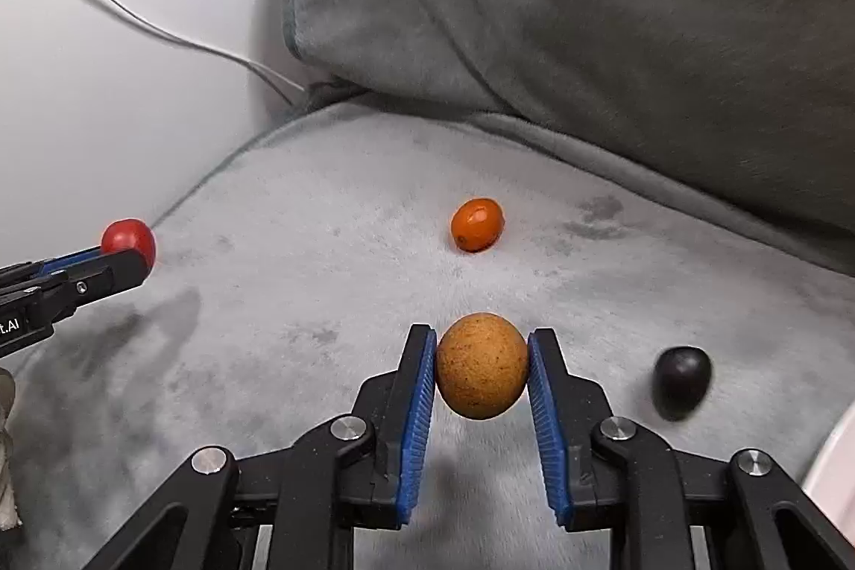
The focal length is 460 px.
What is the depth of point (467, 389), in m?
0.106
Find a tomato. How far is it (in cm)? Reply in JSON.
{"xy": [127, 233], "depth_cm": 17.9}
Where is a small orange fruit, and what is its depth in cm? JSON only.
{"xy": [475, 226], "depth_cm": 22.5}
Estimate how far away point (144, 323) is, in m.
0.226
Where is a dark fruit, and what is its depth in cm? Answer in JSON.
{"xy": [682, 378], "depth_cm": 14.3}
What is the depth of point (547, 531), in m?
0.132
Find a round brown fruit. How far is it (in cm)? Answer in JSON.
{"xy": [483, 351], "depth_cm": 10.8}
